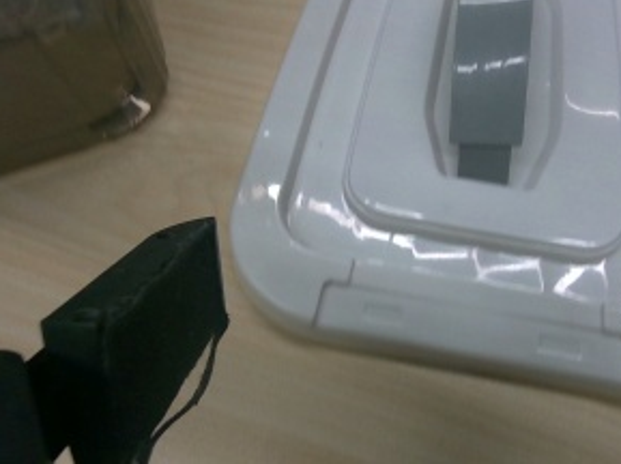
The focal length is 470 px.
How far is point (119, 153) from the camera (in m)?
0.18
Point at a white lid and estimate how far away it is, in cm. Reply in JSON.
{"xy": [488, 164], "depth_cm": 16.3}
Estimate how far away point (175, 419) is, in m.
0.14
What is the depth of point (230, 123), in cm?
18.9
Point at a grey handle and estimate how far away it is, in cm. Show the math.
Location: (488, 54)
Endpoints: (455, 61), (527, 67)
Apparent size = sqrt((527 - 455)^2 + (67 - 61)^2) = 72 px
Physical size: about 2.4 cm
Distance from the camera = focal length * physical size / apparent size = 470 * 2.4 / 72 = 15.7 cm
